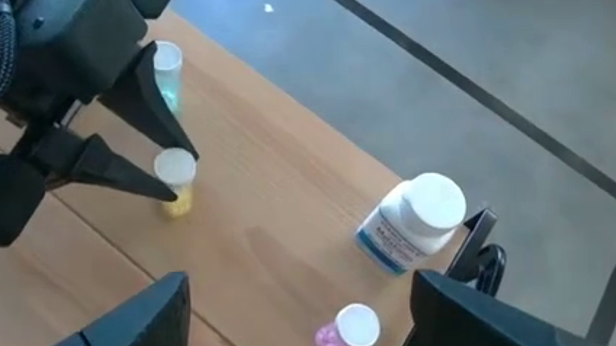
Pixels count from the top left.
shift to point the gripper at the pale green bottle at (169,77)	7.9 cm to the left; 2.4 cm up
the pale green bottle at (169,77) forward distance from tips along the gripper's pointing direction	25.5 cm
